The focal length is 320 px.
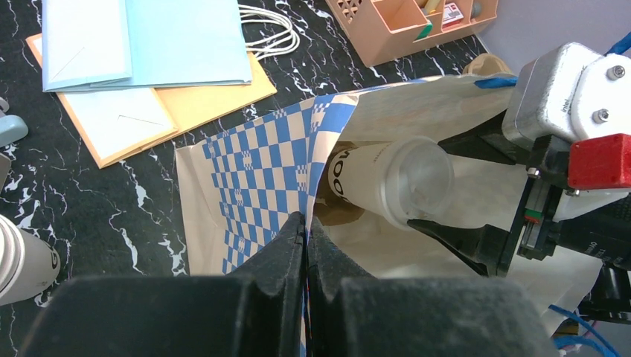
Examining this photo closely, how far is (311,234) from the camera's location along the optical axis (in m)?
0.11

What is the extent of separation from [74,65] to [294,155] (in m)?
0.42

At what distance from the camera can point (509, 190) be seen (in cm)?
29.1

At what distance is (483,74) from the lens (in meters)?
0.60

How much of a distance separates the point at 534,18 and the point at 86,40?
0.78 metres

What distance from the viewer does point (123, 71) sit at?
0.41 m

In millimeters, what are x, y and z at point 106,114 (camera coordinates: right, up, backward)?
(-267, 88, -418)

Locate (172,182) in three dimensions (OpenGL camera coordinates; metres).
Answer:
(-0.181, -0.001, -0.423)

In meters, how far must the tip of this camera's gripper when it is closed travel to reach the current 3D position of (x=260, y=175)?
0.05

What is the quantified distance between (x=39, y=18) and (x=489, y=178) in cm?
60.1

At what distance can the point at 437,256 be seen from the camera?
31.9cm

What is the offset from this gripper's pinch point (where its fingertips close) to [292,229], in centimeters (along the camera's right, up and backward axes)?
(-0.4, 0.0, 3.2)

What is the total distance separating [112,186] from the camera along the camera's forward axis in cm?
40.1

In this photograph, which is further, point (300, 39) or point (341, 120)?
point (300, 39)

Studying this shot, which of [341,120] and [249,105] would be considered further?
[249,105]

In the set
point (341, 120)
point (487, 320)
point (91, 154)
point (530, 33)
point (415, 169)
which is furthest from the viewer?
point (530, 33)

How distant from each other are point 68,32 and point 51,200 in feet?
0.75

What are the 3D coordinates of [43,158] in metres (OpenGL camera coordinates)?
(-0.325, 0.028, -0.388)

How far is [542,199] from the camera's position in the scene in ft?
0.56

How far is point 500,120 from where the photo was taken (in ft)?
0.77

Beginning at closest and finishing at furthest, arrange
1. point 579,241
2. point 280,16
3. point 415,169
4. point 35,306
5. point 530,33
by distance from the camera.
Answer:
point 579,241 < point 415,169 < point 35,306 < point 280,16 < point 530,33

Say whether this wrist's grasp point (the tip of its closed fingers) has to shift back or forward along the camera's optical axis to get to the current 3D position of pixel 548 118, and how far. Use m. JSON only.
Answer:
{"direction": "back", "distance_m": 0.021}

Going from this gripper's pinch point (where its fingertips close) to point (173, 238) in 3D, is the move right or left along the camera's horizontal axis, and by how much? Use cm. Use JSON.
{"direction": "left", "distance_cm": 16.9}

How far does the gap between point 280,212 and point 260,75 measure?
383 millimetres

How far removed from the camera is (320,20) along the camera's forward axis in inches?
22.72

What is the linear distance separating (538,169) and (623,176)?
0.03m

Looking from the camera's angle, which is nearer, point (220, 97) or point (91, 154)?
point (91, 154)
